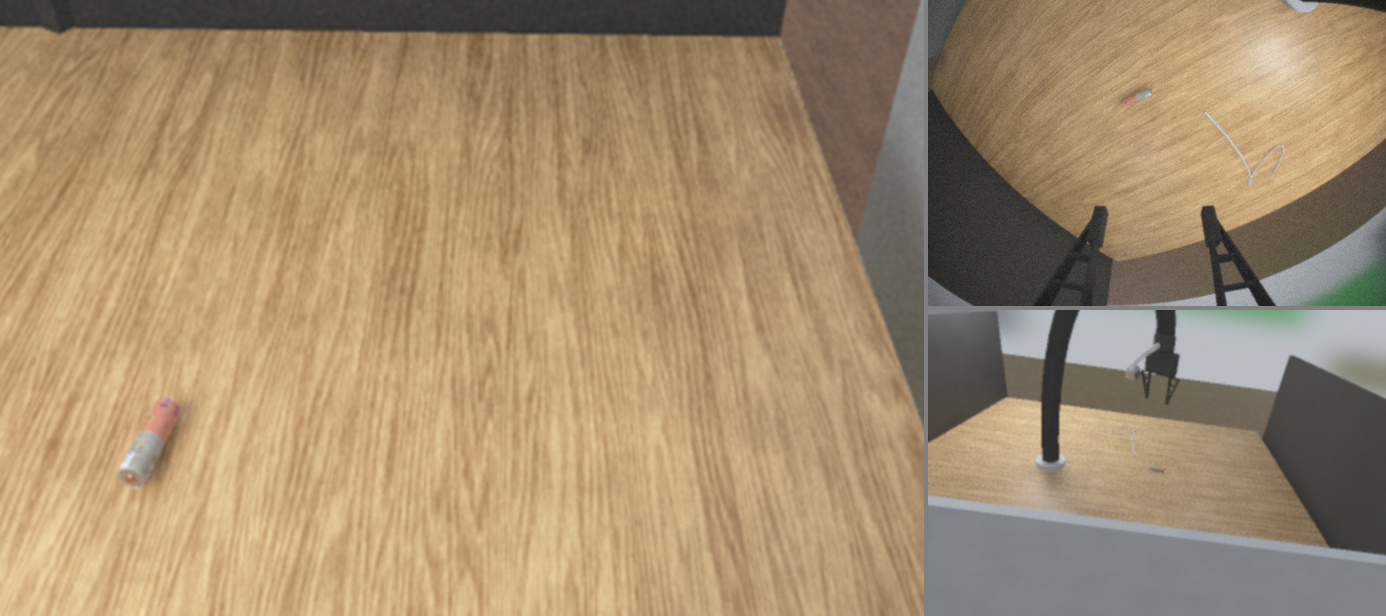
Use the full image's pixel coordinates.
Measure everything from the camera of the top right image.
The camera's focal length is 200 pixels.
**Question:** would 140 millimeters of forward travel leave the gripper short of the battery near 1138,96
**Answer:** Yes.

**Question:** Do we move right or left to line up with the battery near 1138,96? Reply in plain English.
**Answer:** To grasp the battery near 1138,96, the jaws have to slide left.

